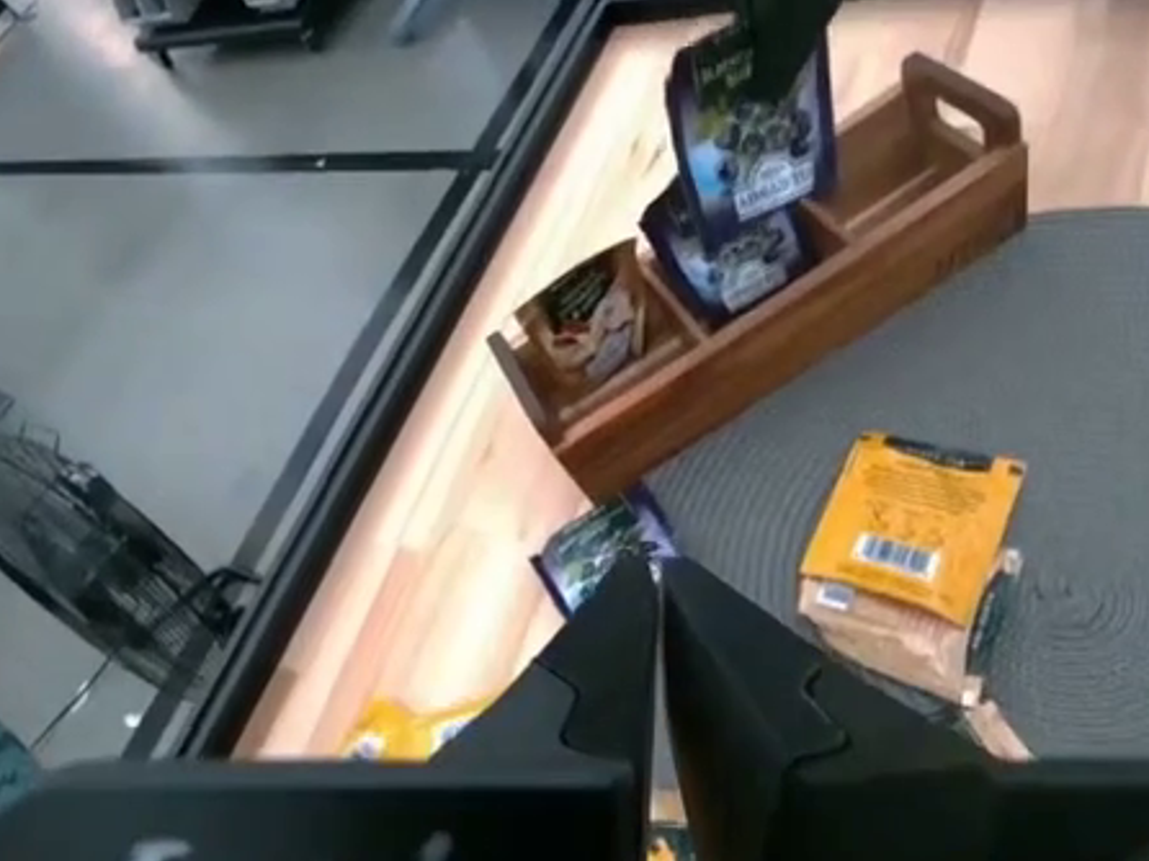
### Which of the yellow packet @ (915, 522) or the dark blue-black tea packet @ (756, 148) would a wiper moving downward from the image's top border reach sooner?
The dark blue-black tea packet

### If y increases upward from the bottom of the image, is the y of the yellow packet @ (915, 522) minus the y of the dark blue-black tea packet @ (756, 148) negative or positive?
Negative

